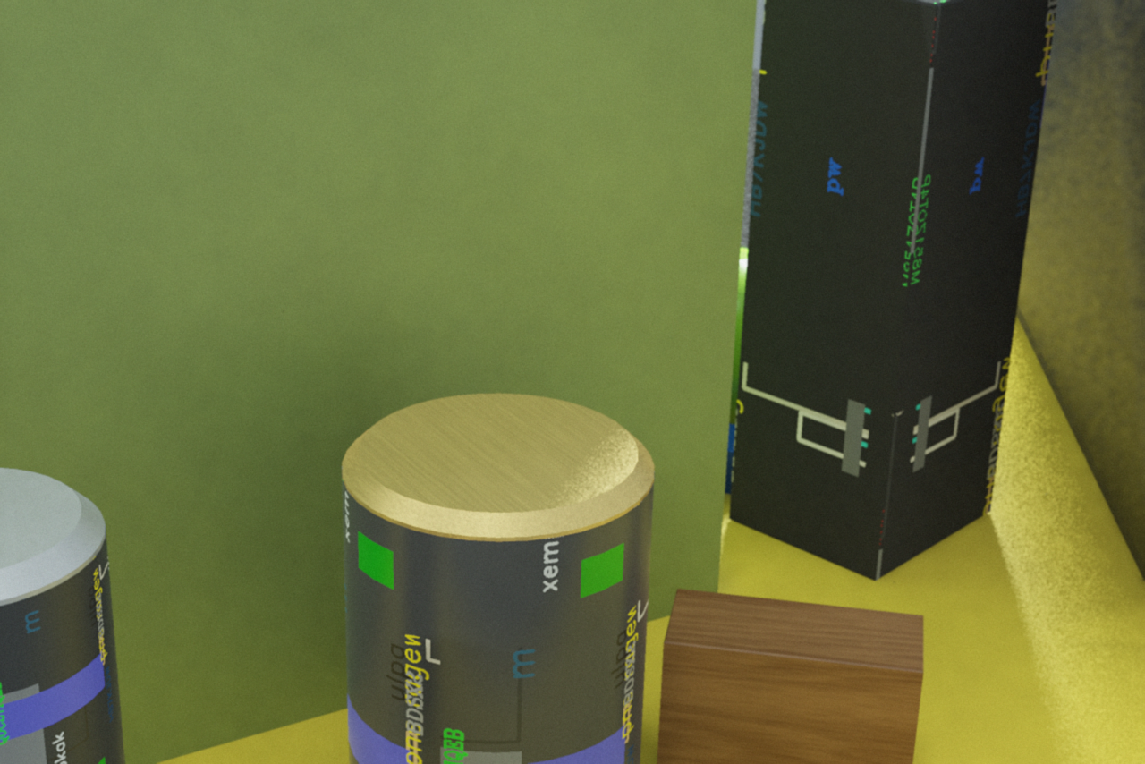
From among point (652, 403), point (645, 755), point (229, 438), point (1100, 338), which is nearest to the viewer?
point (229, 438)

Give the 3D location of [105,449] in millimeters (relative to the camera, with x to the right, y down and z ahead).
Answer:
(-117, 17, 455)

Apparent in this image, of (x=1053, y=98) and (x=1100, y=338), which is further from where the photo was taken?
(x=1053, y=98)

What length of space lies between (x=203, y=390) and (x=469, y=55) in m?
0.110

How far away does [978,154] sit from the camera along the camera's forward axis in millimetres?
568

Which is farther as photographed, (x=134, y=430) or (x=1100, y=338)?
(x=1100, y=338)

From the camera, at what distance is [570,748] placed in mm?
424

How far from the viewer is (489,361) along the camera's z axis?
506 mm

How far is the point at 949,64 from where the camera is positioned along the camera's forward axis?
1.771 feet

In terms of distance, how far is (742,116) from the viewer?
52.1 centimetres

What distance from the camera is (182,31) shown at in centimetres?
42.7

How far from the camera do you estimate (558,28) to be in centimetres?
47.9

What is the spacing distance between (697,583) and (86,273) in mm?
229

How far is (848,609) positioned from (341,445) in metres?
0.144

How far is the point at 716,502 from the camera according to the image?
569mm

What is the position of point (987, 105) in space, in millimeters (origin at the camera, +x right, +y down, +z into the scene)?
(129, -86, 563)

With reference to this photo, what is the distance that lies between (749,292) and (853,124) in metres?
0.073
